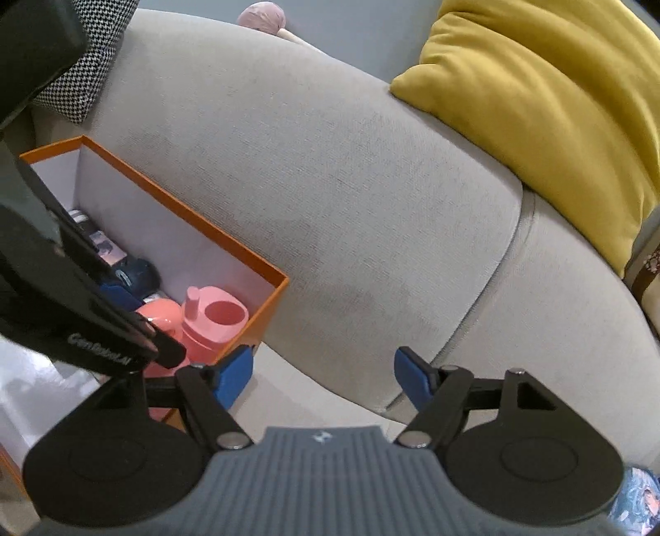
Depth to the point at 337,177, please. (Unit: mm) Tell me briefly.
In this image, the depth of the point at 337,177 is roughly 272 millimetres.
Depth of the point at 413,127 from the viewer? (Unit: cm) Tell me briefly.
Relative to the camera, the point at 413,127 sits at a depth of 26.3 centimetres.
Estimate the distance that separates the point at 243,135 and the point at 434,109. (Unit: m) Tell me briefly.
The distance from the point at 243,135 to the point at 434,109 is 0.193 metres.
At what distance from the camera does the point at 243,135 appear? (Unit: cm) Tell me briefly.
The point at 243,135 appears at a camera distance of 27.0 centimetres.
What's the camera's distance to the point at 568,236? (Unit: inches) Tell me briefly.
The camera is separated from the point at 568,236 by 10.7 inches.
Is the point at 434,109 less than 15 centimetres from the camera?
no
